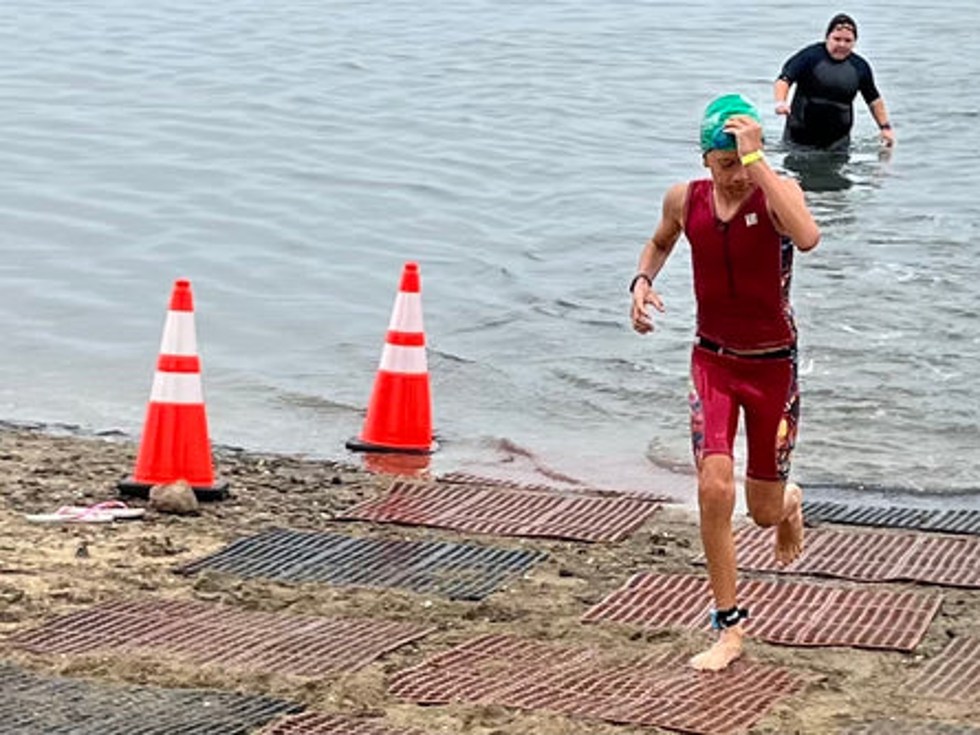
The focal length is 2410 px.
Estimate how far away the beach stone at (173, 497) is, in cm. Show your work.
Endpoints: (148, 502), (199, 502)
Physical span: about 21.1 cm
Span in pixels = 199 - 148 = 51 px
Distance = focal length * physical span / span in pixels = 2410 * 21.1 / 51 = 997.1 cm
